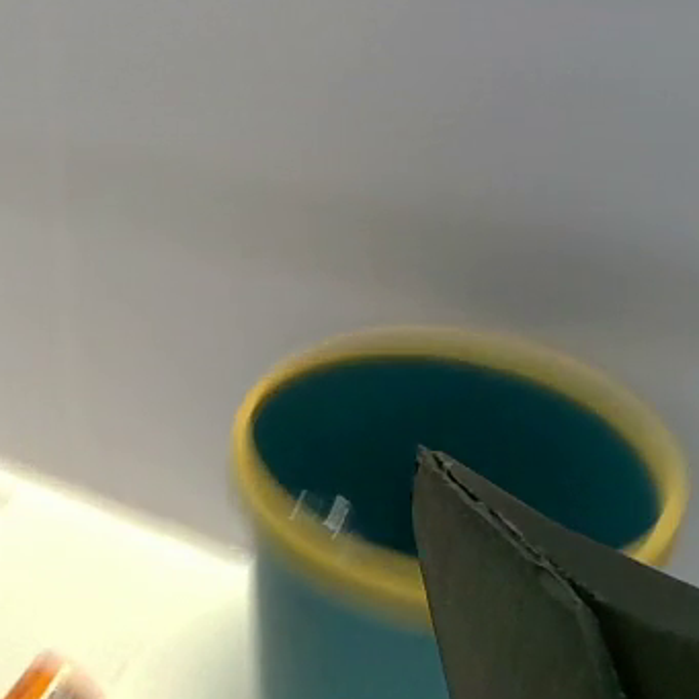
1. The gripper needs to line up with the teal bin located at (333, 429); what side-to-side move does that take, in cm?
7.7 cm right
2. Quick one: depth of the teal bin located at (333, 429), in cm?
approx. 56.9 cm
